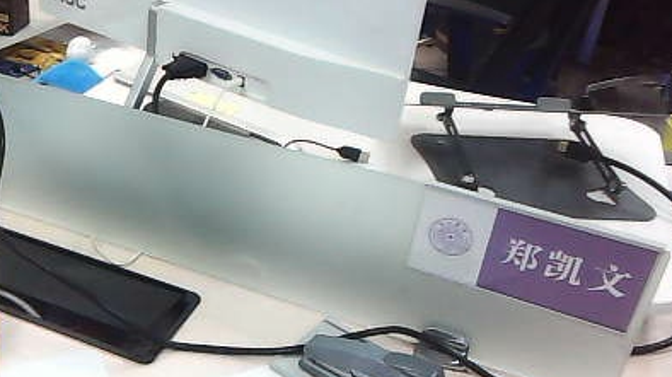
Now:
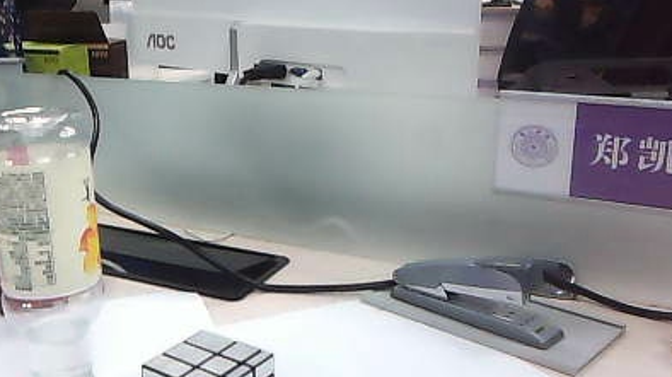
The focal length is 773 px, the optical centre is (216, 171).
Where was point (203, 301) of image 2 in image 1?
[109, 368]
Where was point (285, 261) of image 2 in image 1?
[195, 301]
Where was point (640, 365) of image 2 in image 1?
out of view
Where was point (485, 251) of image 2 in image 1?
[391, 316]
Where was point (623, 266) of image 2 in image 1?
[514, 349]
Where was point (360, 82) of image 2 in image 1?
[283, 100]
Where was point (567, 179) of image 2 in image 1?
[476, 271]
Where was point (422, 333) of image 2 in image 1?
out of view
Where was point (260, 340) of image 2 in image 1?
out of view
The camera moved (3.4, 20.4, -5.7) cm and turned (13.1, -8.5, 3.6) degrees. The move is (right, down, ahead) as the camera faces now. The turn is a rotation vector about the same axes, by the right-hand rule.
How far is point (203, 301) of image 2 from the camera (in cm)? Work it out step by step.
Match in image 1: (109, 368)
Lens distortion: small
With the camera's turn undone = (109, 368) rotated by (-13.1, 8.5, -3.6) degrees = (240, 572)
Parallax in y = 572 - 301 = 271 px
Pixels from centre = 572 - 171 = 401 px
Depth = (focal length · move down - pixels from centre · move ahead) / parallax = (773 · 20.4 - 401 · (-5.7)) / 271 = (15769.2 - (-2285.7)) / 271 = 18054.9 / 271 = 66.6 cm
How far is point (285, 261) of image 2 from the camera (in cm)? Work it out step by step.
Match in image 1: (195, 301)
Lens distortion: small
With the camera's turn undone = (195, 301) rotated by (-13.1, 8.5, -3.6) degrees = (328, 493)
Parallax in y = 493 - 261 = 232 px
Pixels from centre = 493 - 171 = 322 px
Depth = (focal length · move down - pixels from centre · move ahead) / parallax = (773 · 20.4 - 322 · (-5.7)) / 232 = (15769.2 - (-1835.4)) / 232 = 17604.6 / 232 = 75.9 cm
